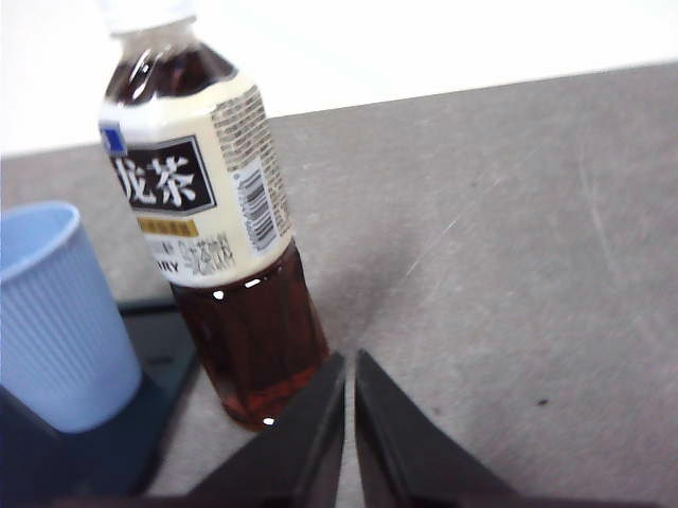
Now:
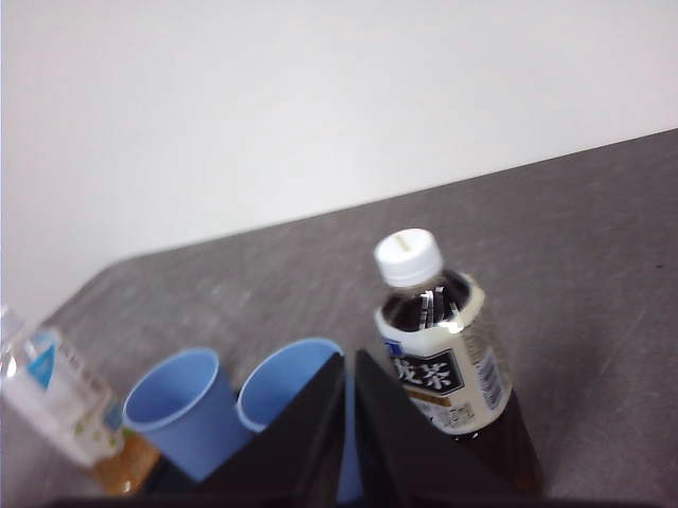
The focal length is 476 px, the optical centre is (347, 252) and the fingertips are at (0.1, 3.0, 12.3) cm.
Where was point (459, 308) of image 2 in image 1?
[212, 83]
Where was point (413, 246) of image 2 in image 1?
out of view
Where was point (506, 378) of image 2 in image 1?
[284, 218]
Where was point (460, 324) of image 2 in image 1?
[210, 101]
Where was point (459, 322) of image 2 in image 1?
[209, 98]
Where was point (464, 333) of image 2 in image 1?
[215, 115]
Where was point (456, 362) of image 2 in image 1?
[202, 160]
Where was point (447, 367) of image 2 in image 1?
[189, 168]
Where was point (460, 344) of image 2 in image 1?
[209, 131]
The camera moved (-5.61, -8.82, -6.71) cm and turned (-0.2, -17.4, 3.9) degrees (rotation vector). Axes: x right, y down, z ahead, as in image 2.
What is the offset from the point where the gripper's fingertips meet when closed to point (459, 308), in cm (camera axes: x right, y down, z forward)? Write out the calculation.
In image 1: (212, 83)
Lens distortion: small
With the camera's turn undone = (212, 83) rotated by (0.2, 17.4, -3.9) degrees = (349, 92)
Disparity in y = 92 - 308 = -216 px
Pixels from centre = 92 - 252 = -160 px
Depth = (focal length * move down - pixels from centre * move ahead) / disparity = (476 * (-8.82) - (-160) * (-6.71)) / (-216) = (-4198.32 - 1073.6) / (-216) = -5271.92 / (-216) = 24.4 cm
Right of the camera = (x - centre x) * depth / focal length = (459 - 347) * 24.4 / 476 = 5.7 cm
Down from the camera = (y - centre y) * depth / focal length = (308 - 252) * 24.4 / 476 = 2.9 cm
From the fingertips = (right, down, depth) - fingertips = (5.7, 2.9, 24.4) - (0.1, 3.0, 12.3) = (5.6, -0.1, 12.1) cm
Is that point where the fingertips would close? no
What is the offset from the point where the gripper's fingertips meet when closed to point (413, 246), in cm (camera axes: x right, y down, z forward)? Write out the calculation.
In image 1: out of view, so can't triangulate
Estimated depth ~ 24.5 cm
Right of the camera = (x - centre x) * depth / focal length = (413 - 347) * 24.5 / 476 = 3.4 cm
Down from the camera = (y - centre y) * depth / focal length = (246 - 252) * 24.5 / 476 = -0.3 cm
From the fingertips = (right, down, depth) - fingertips = (3.4, -0.3, 24.5) - (0.1, 3.0, 12.3) = (3.3, -3.3, 12.2) cm
Is that point where the fingertips would close? no
